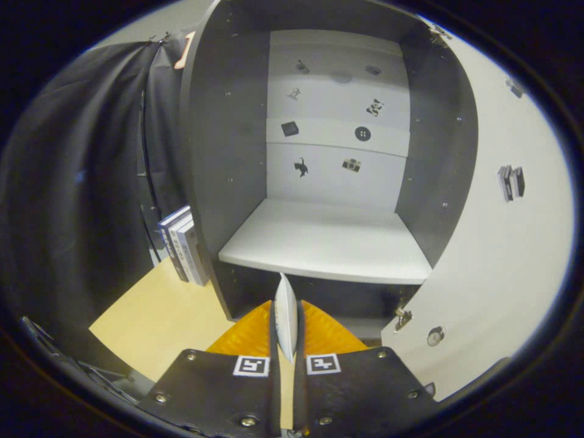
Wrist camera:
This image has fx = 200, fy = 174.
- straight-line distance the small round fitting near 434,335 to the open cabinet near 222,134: 16.7 in
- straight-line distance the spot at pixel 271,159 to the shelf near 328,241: 11.3 in
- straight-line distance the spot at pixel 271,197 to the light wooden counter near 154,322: 21.6 in
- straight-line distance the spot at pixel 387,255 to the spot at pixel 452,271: 4.4 in
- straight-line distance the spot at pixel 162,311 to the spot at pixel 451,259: 27.6 in
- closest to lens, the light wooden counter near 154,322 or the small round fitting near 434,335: the small round fitting
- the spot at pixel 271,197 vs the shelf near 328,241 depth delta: 8.0 in
